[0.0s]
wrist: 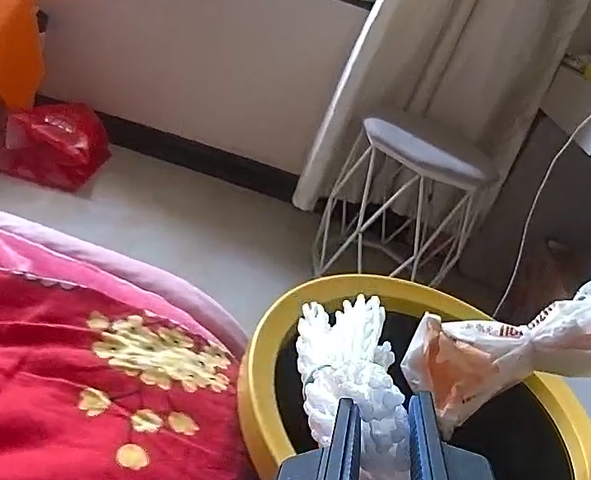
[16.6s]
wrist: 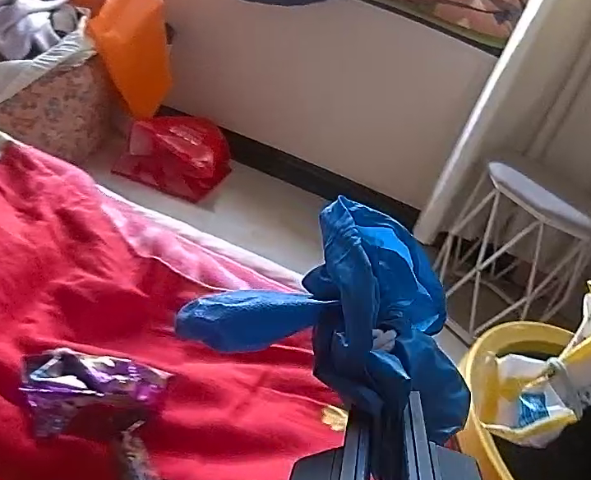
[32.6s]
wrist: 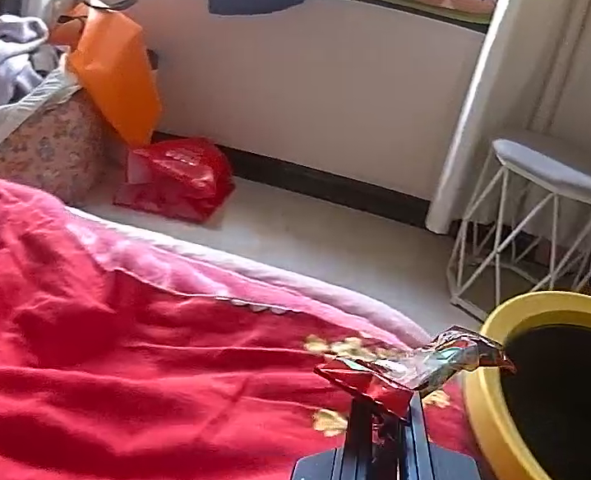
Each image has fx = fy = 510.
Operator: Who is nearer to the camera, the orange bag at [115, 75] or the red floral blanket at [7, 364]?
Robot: the red floral blanket
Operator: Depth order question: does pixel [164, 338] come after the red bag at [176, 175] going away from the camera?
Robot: nope
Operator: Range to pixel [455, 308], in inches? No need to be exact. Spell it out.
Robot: forty-nine inches
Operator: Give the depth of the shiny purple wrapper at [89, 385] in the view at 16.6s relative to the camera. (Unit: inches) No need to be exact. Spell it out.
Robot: nine inches
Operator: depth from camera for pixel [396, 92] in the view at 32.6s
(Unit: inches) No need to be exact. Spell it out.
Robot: fifty-six inches
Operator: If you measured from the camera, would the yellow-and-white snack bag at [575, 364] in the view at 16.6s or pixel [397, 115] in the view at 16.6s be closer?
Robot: the yellow-and-white snack bag at [575, 364] in the view at 16.6s
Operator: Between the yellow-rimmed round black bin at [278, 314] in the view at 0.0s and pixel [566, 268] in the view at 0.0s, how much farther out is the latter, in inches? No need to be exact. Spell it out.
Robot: thirty-one inches
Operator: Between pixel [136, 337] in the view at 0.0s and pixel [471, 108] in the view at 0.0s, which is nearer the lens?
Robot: pixel [136, 337] in the view at 0.0s
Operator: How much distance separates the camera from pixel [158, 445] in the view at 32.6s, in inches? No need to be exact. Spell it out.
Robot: nine inches
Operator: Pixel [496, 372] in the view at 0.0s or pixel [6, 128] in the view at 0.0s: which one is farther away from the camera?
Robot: pixel [6, 128] in the view at 0.0s
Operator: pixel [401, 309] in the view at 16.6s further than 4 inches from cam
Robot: yep
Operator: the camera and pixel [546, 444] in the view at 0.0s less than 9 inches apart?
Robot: nope
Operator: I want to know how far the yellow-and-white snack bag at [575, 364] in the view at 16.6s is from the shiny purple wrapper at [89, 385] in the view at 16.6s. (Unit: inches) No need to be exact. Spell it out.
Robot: nine inches
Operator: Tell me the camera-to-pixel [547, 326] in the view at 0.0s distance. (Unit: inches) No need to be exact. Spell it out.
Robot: eleven inches
